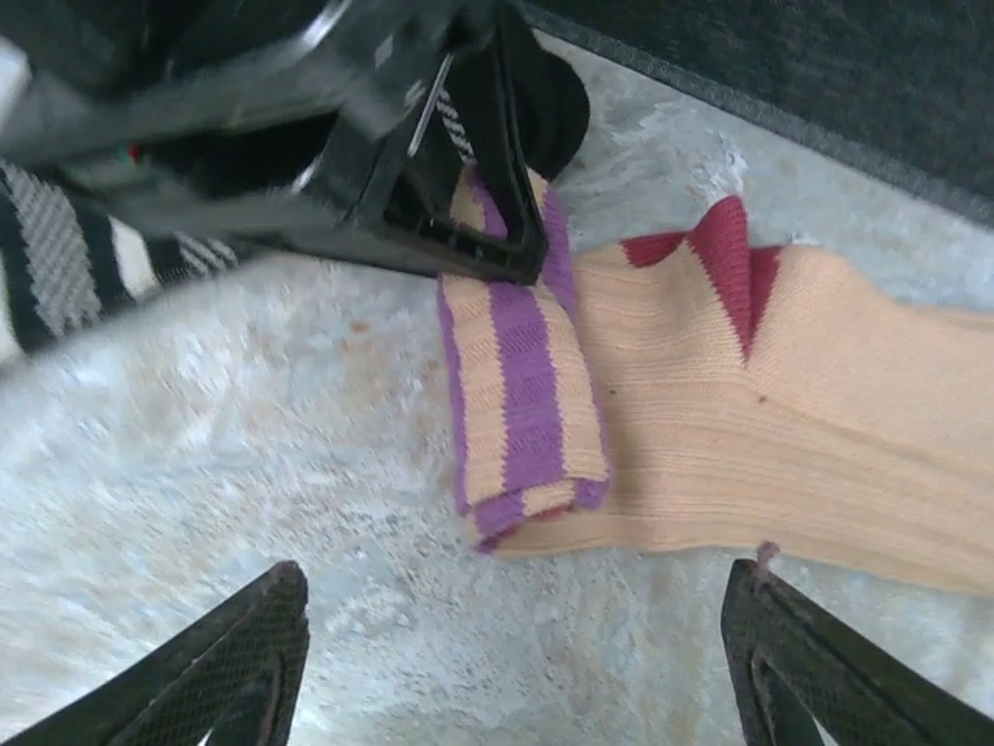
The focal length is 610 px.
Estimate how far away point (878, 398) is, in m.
0.161
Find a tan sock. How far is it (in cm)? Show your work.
Location: (799, 411)
Opposite edges: (745, 547), (770, 250)
Apparent span = sqrt((770 - 745)^2 + (547 - 250)^2) = 298 px
True span ≈ 8.0 cm
Distance = focal length * true span / apparent span = 610 * 8.0 / 298 = 16.4 cm
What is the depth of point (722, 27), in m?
0.200
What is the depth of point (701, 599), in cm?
15.2
